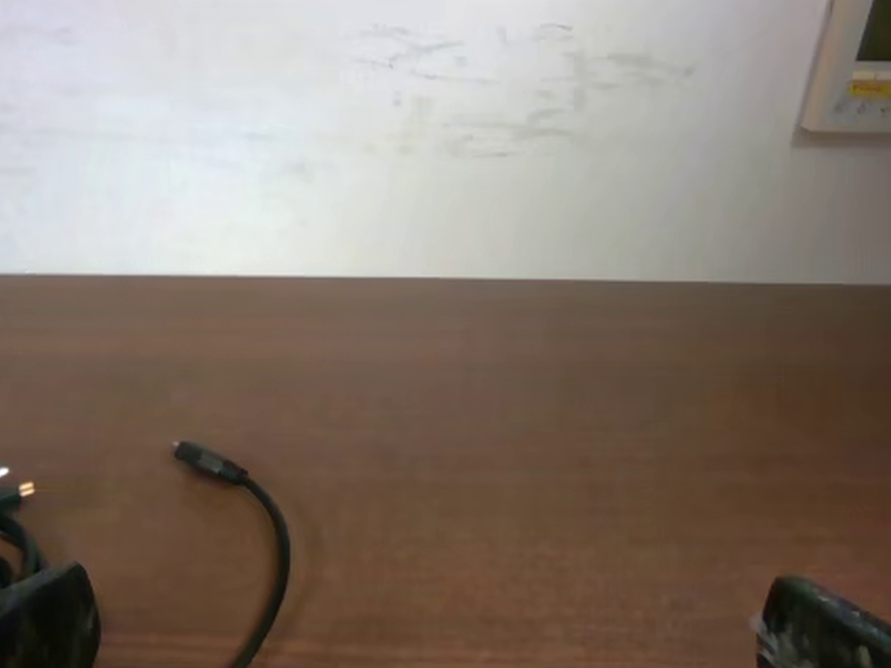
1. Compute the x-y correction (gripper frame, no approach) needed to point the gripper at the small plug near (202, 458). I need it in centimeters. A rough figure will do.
Left by 13 cm; down by 13 cm.
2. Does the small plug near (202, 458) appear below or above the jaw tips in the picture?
Above.
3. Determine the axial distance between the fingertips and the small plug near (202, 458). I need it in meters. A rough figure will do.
~0.24 m.
